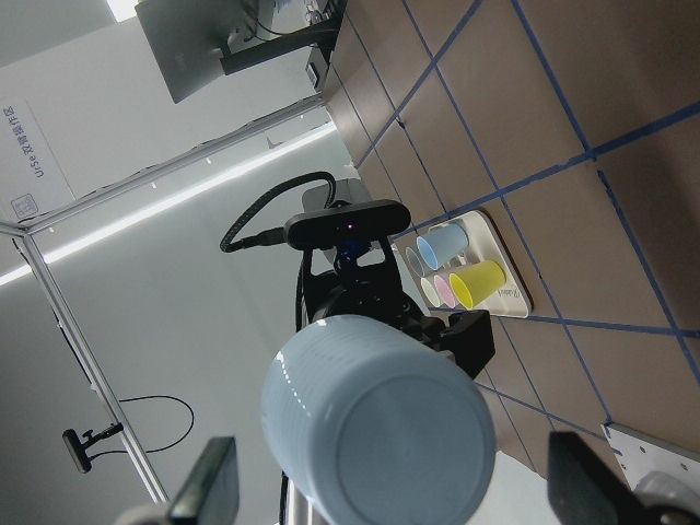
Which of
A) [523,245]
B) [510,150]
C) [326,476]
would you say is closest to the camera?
[326,476]

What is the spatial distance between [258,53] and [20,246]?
2.735 ft

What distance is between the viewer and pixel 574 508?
5.06 inches

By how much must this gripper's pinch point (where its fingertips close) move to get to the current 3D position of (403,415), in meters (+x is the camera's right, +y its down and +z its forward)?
(0.005, -0.007, 0.010)

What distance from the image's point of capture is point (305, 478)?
6.80 inches

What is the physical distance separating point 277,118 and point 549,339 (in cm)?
100.9

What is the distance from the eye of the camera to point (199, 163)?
4.987 ft

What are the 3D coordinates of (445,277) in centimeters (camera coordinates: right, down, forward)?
(19.5, 3.1, 106.3)

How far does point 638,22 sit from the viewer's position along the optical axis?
0.467 metres

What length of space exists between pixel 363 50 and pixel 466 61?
391 mm

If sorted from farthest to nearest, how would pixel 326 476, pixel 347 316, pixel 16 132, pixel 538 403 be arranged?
pixel 16 132 → pixel 538 403 → pixel 347 316 → pixel 326 476

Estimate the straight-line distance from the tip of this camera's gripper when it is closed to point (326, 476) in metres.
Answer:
0.024

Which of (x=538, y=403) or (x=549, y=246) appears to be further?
(x=538, y=403)

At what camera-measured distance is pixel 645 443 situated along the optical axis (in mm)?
767

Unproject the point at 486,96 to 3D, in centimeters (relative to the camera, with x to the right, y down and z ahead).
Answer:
(19.6, -24.3, 74.4)

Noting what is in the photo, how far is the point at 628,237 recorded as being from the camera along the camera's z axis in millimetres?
613

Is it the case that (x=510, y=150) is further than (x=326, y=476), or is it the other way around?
(x=510, y=150)

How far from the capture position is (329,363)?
0.191m

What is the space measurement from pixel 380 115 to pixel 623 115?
696mm

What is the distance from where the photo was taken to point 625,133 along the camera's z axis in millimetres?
542

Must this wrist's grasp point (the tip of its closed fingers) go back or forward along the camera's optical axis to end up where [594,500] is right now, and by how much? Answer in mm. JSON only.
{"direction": "back", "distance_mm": 43}

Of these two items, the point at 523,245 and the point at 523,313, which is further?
the point at 523,313

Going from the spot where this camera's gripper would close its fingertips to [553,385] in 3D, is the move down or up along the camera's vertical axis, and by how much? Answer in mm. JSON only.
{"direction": "down", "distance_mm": 182}

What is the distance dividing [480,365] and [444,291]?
2.686 feet

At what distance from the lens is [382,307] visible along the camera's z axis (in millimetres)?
332

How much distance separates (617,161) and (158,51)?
0.997m

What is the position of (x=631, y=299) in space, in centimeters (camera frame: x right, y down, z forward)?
(36.3, 4.7, 65.9)
